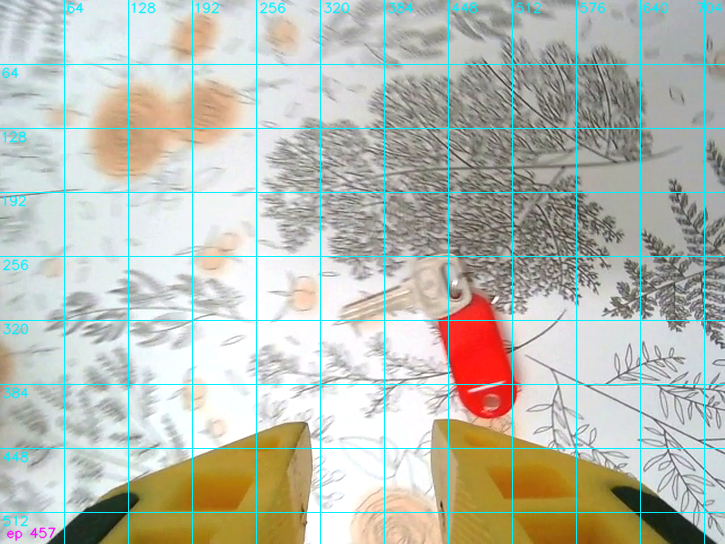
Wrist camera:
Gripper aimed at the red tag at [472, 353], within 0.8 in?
No.
